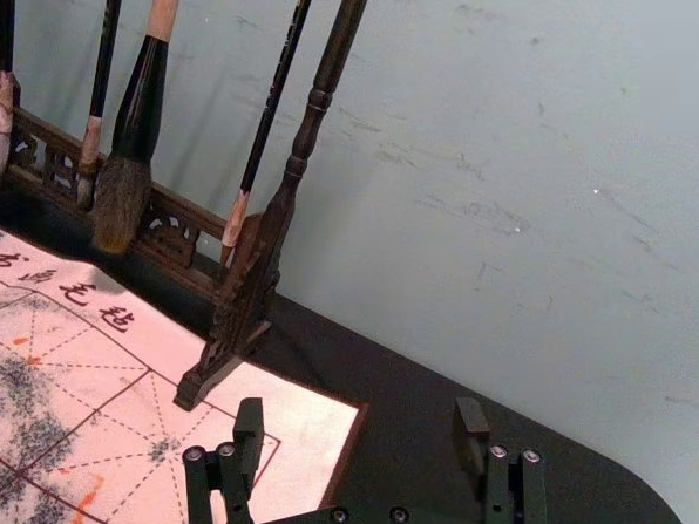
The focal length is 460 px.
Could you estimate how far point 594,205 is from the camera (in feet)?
1.171

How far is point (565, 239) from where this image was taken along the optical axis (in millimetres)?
370

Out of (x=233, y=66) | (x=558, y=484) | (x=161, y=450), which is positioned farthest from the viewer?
(x=233, y=66)

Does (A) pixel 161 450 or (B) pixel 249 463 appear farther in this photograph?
(A) pixel 161 450

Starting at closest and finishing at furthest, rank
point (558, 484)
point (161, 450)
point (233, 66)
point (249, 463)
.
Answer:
point (249, 463) → point (161, 450) → point (558, 484) → point (233, 66)

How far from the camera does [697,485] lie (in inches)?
16.11

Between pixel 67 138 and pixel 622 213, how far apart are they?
41.3 centimetres

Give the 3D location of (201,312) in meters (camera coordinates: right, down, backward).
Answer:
(-0.121, 0.041, -0.374)

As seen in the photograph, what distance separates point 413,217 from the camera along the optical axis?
39.6cm

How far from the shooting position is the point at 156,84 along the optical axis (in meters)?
0.267

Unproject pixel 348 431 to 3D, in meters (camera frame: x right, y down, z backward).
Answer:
(-0.001, 0.117, -0.315)

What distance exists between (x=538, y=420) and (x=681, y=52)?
31.1 centimetres

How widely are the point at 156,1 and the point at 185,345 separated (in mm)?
222

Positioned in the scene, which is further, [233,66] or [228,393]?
[233,66]

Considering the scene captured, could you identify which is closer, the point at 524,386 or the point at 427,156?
the point at 427,156

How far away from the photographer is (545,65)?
0.335 meters

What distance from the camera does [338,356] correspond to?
1.289 ft

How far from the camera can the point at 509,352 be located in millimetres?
412

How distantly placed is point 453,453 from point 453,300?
128mm

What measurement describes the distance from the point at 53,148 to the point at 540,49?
1.180 feet

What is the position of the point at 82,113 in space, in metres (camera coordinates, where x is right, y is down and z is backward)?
(-0.267, -0.149, -0.453)

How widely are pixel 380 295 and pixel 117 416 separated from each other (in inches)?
9.36

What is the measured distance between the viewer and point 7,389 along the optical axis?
0.247 m
